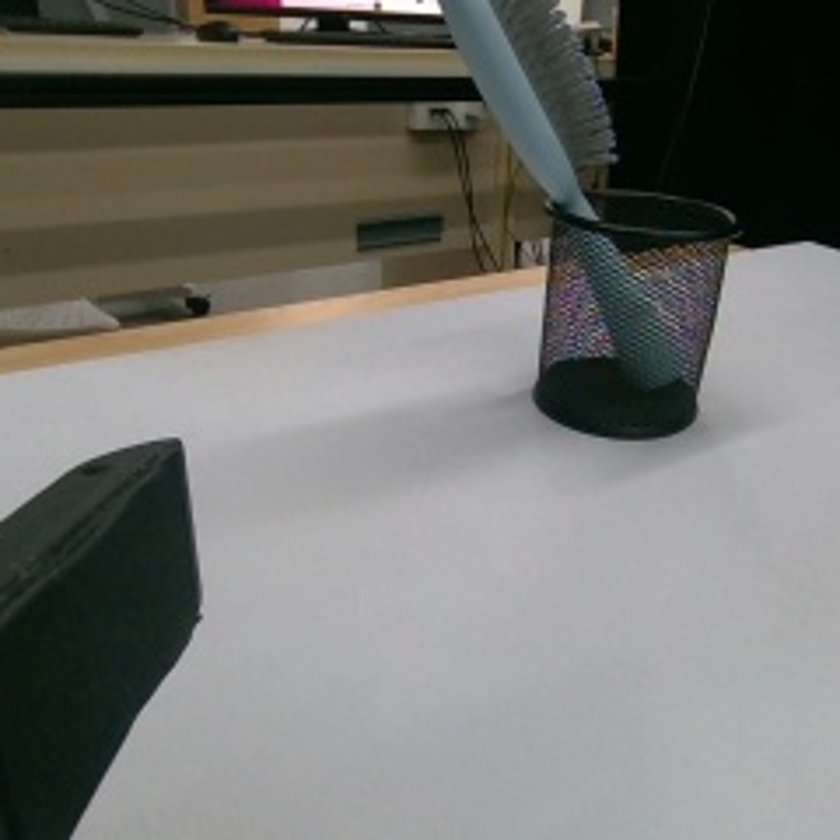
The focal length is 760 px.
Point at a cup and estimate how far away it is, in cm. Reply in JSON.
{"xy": [635, 281], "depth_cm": 32.4}
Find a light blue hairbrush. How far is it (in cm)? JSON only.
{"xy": [516, 40], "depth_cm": 28.6}
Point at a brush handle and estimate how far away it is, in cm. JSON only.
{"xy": [638, 334], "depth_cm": 33.6}
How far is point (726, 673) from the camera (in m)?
0.226
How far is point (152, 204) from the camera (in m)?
1.361
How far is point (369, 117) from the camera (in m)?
1.493
